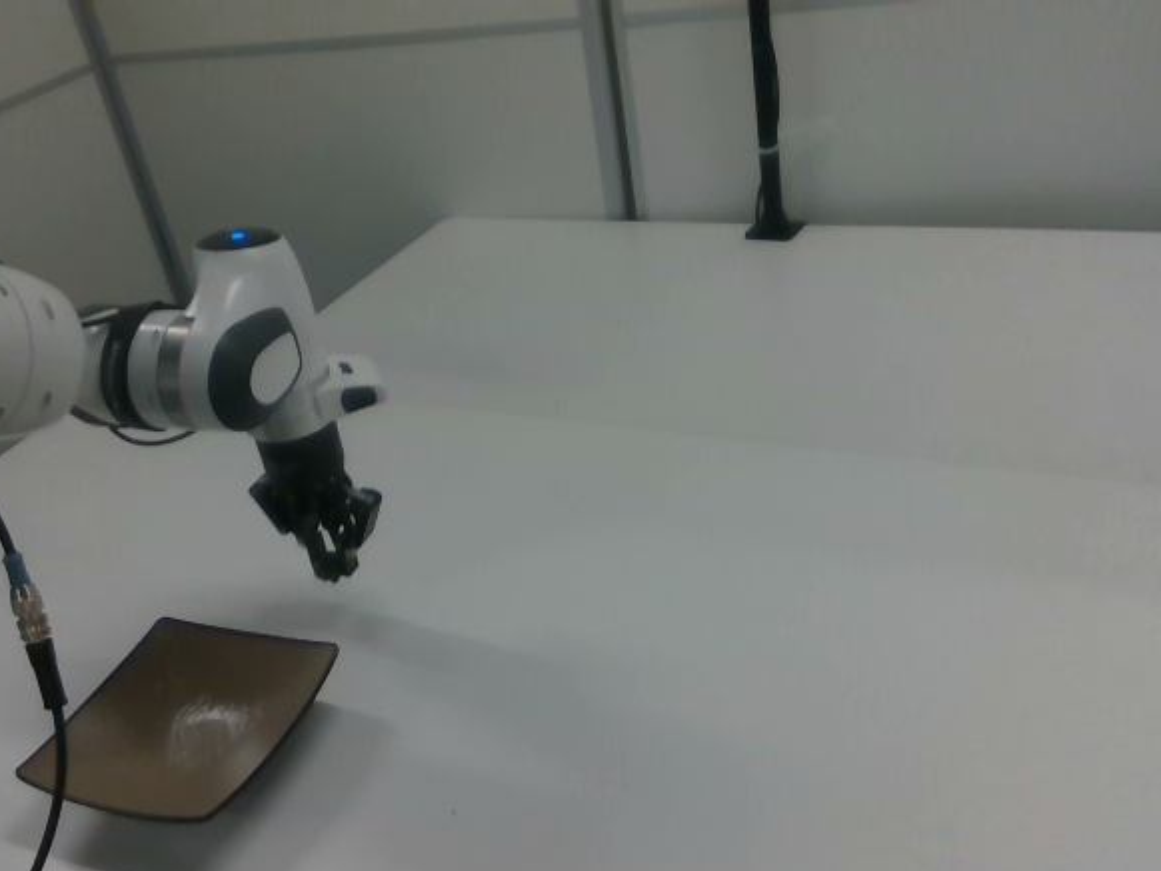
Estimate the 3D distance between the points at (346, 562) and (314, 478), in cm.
11.7
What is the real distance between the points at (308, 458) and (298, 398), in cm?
6.5
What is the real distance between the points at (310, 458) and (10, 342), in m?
0.408
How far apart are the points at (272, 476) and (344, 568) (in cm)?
13.0
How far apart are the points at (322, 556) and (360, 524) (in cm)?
9.7
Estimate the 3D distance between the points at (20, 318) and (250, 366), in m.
0.245
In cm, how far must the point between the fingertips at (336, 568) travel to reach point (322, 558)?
1.7
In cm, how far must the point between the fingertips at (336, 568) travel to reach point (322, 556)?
1.8
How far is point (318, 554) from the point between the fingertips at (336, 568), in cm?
2.3
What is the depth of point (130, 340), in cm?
94.3
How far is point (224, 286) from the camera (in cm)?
95.3
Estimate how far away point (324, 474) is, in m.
1.098
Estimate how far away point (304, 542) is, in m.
1.176
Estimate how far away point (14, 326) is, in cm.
69.6
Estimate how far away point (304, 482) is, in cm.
109.3
